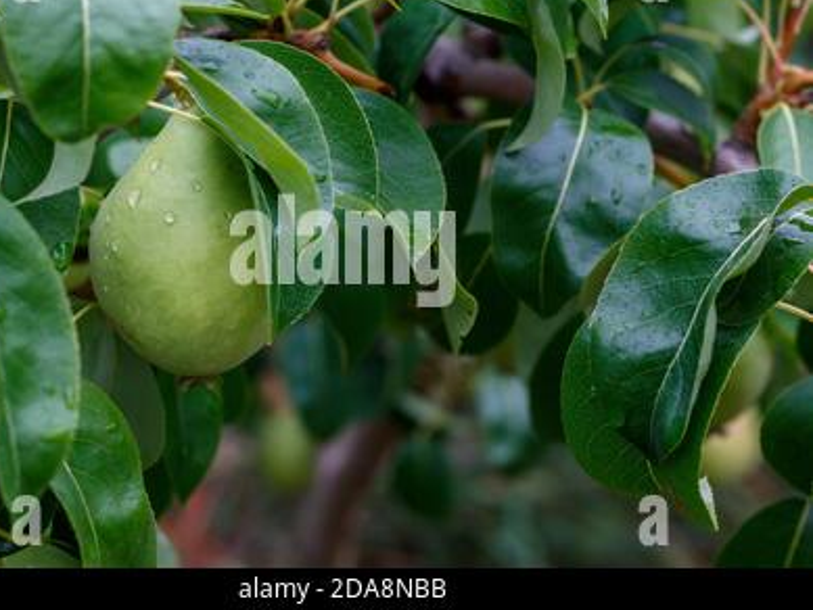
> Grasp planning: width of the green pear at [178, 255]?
54 mm
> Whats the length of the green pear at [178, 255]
88 mm
